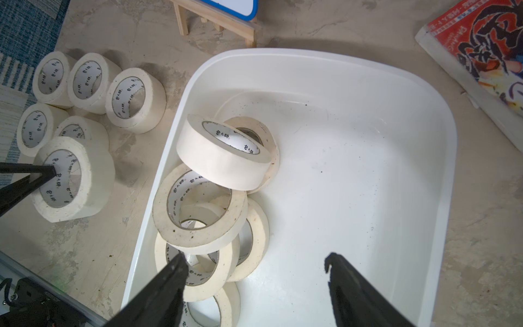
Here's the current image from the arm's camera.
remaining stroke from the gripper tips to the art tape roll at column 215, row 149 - 11.0 cm
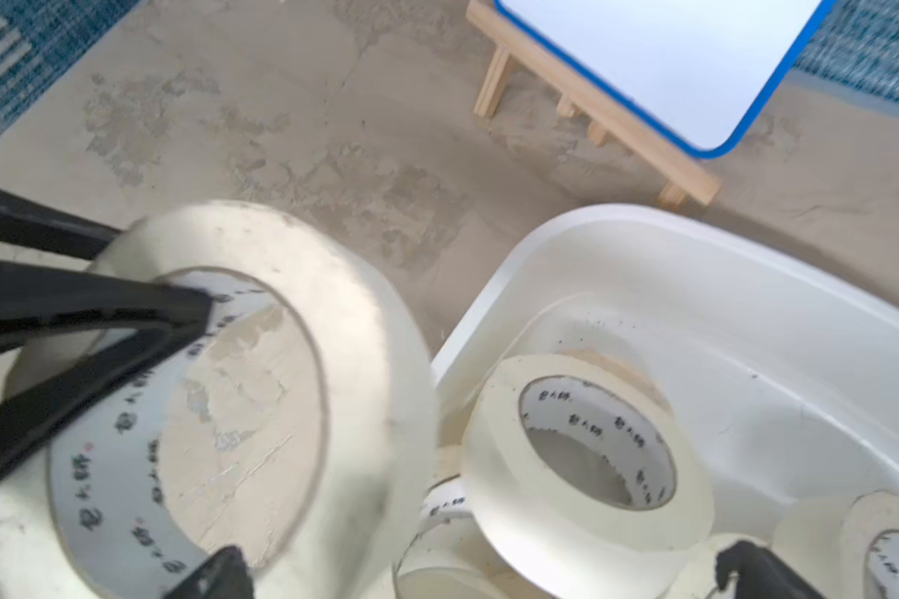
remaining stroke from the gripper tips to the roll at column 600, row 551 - 7.0 cm
